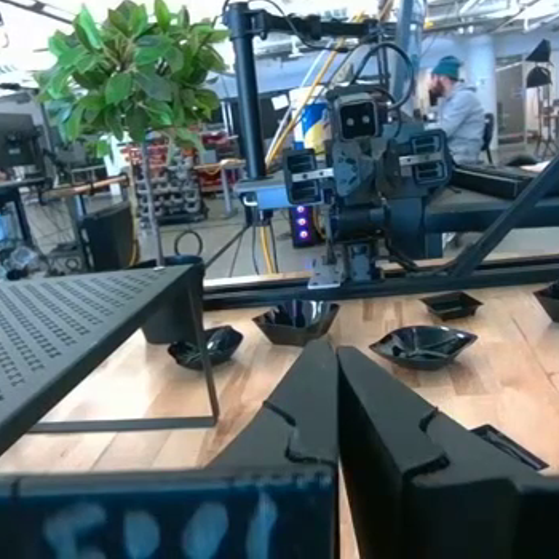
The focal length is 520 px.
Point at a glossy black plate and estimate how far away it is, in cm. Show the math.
Pixel: (422, 348)
Endpoints: (371, 348), (463, 348)
Span in pixels = 463 - 371 = 92 px
Real span ≈ 11.5 cm
Distance from the camera = focal length × real span / span in pixels = 520 × 11.5 / 92 = 65.0 cm
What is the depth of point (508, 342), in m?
0.658
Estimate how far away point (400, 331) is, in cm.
66.6
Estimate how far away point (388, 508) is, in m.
0.069
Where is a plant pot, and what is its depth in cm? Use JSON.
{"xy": [170, 326], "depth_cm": 72.8}
